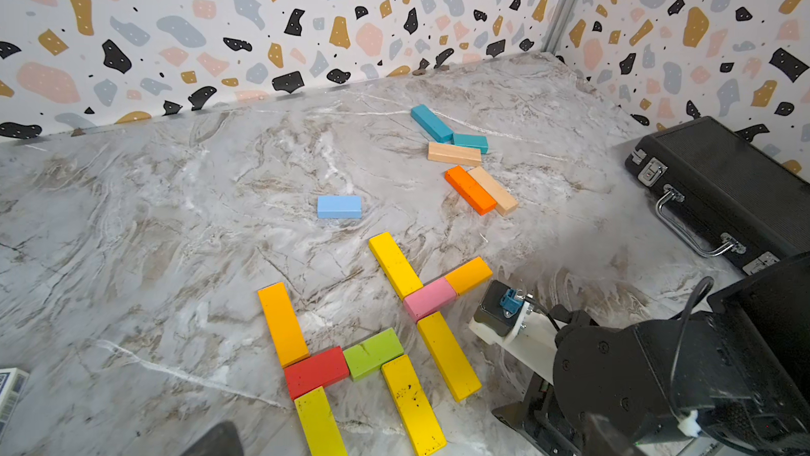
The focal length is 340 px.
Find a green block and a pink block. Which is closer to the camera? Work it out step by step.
Green block: at (380, 349), depth ≈ 36.8 cm
Pink block: at (437, 294), depth ≈ 41.3 cm
Depths: 36.8 < 41.3
Closer to the camera: green block
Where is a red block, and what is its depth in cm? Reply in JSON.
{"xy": [315, 373], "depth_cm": 34.7}
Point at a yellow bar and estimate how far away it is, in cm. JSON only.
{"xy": [413, 407], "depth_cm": 34.0}
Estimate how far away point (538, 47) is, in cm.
87.7
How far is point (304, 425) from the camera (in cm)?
32.0
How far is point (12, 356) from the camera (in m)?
0.338
